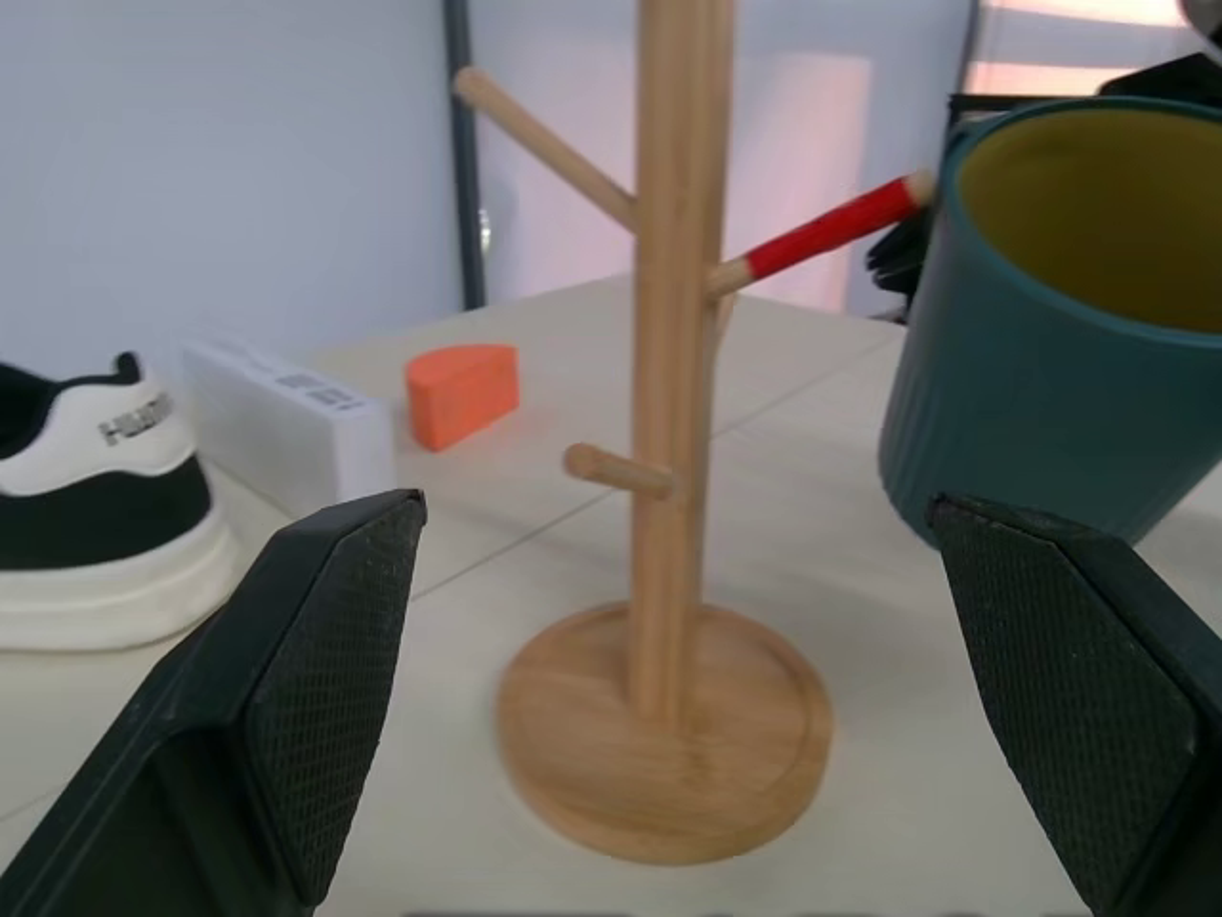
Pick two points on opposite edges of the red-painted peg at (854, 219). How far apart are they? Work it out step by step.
Physical size ≈ 6.1 cm
Opposite edges: (710, 291), (933, 181)
Size in the image = √((933 - 710)² + (291 - 181)²) = 249 px
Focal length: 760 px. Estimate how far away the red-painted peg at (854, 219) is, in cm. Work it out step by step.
Distance = focal length · physical size / size in the image = 760 · 6.1 / 249 = 18.6 cm
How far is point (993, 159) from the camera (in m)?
0.183
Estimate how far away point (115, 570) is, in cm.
31.6
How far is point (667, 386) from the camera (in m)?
0.219
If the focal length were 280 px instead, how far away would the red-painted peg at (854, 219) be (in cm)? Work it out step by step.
Distance = focal length · physical size / size in the image = 280 · 6.1 / 249 = 6.9 cm
